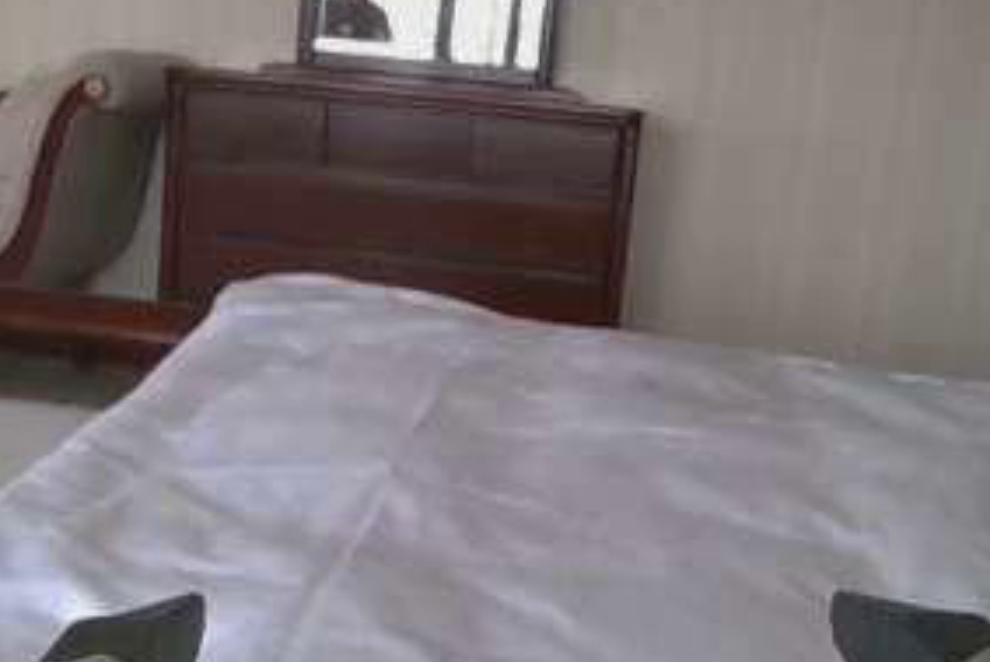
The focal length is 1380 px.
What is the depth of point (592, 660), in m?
0.819
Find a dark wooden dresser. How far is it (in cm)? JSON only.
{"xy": [467, 190], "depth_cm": 334.6}
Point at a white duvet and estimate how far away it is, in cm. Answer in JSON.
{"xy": [453, 523], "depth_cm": 101.8}
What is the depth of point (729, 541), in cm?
104.4
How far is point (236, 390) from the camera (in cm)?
135.7
